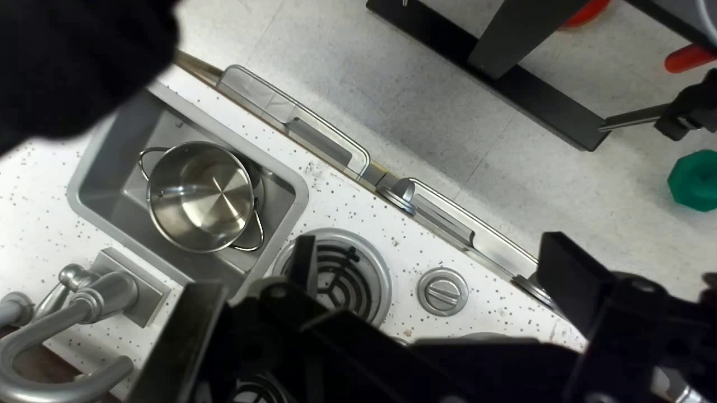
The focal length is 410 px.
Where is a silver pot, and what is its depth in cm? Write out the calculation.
Location: (200, 192)
Opposite edges: (187, 142), (213, 251)
Apparent span = √((213 - 187)² + (251 - 142)²) = 112 px
Real span ≈ 13.3 cm
Depth = focal length × real span / apparent span = 410 × 13.3 / 112 = 48.7 cm
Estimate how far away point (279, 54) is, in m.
1.045
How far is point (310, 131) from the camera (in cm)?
56.8
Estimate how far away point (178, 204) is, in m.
0.503
